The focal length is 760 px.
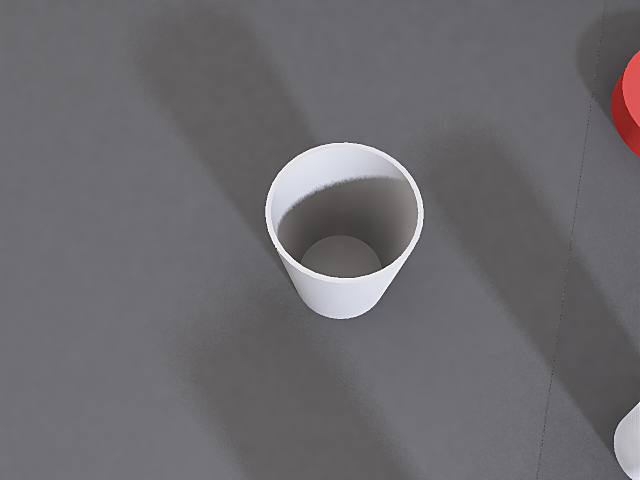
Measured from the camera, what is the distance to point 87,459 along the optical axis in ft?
1.506

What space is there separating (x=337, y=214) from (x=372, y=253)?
38 mm

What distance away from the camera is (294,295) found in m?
0.504

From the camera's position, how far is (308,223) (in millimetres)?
491

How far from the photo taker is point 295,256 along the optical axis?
493mm

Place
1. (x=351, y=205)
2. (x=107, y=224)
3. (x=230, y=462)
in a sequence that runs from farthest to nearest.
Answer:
(x=107, y=224)
(x=351, y=205)
(x=230, y=462)

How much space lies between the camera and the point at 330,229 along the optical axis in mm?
510

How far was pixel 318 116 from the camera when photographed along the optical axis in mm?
563

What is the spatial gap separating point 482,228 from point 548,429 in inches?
5.52

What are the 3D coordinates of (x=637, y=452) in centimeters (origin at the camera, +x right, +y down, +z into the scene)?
(17.6, 11.8, 42.1)

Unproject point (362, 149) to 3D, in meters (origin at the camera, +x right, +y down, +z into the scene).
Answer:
(0.025, -0.052, 0.440)

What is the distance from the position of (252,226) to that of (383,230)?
0.314ft

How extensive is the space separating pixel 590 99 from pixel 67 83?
39.5cm

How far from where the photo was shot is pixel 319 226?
50.3cm

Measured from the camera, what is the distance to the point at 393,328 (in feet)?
1.620

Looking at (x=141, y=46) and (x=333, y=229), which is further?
(x=141, y=46)
